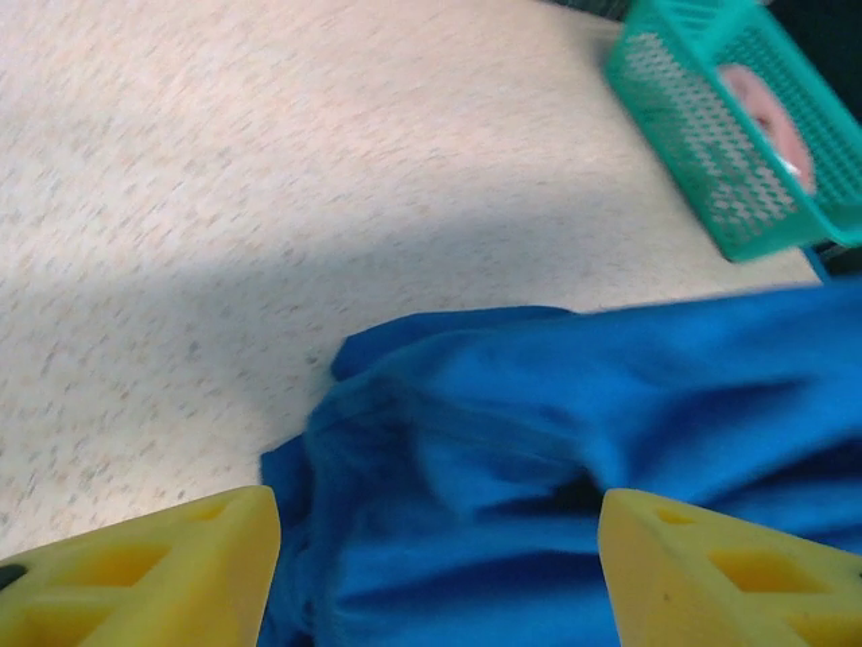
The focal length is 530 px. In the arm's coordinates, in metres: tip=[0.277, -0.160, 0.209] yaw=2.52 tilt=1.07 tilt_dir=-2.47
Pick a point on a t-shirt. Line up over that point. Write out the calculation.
T-shirt: pixel (566, 445)
Spot straight below the gripper: (253, 582)
Offset right in the picture ~ 0.050 m
Offset up in the picture ~ 0.026 m
Picture right, in the arm's axes = (cos(yaw), sin(yaw)) = (cos(2.52), sin(2.52)) = (-0.813, 0.582)
Picture up, in the arm's axes = (-sin(yaw), cos(yaw)) = (-0.582, -0.813)
Move = offset right * picture right + offset up * picture up = 0.050 * (-0.813, 0.582) + 0.026 * (-0.582, -0.813) = (-0.056, 0.008) m
Target = tip + move = (0.277, -0.160) + (-0.056, 0.008) = (0.221, -0.152) m
Length of the move = sqrt((-0.056)**2 + 0.008**2) = 0.057 m
Lined up already (within 0.02 m)? 0.057 >= 0.02, so no
